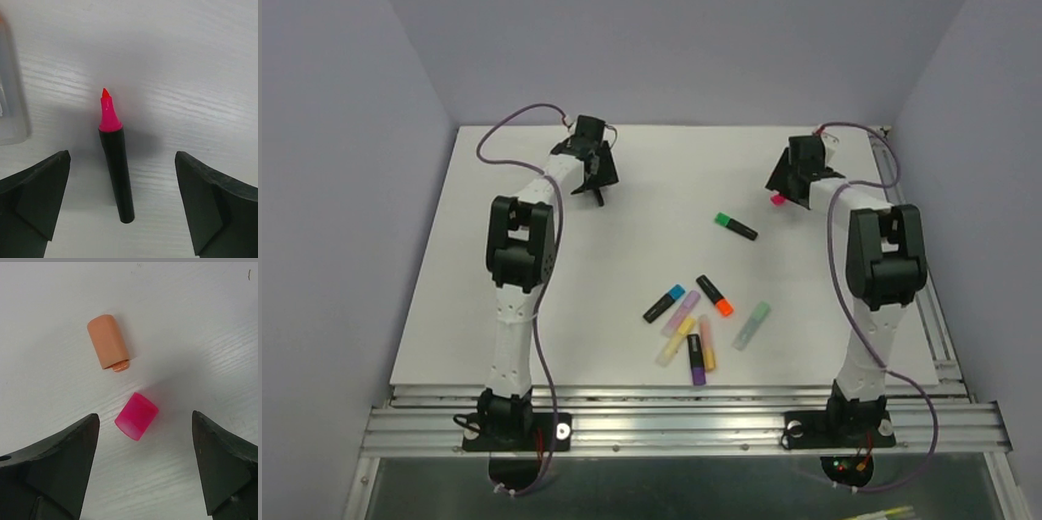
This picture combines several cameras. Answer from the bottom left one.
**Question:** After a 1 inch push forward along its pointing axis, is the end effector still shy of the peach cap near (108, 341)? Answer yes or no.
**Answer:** yes

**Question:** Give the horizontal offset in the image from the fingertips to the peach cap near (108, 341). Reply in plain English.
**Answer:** Compared with the fingertips, the peach cap near (108, 341) sits off to the side by 1.1 inches to the left.

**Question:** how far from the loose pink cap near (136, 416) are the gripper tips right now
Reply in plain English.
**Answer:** Distance from the fingertips to the loose pink cap near (136, 416): 1.0 inches.

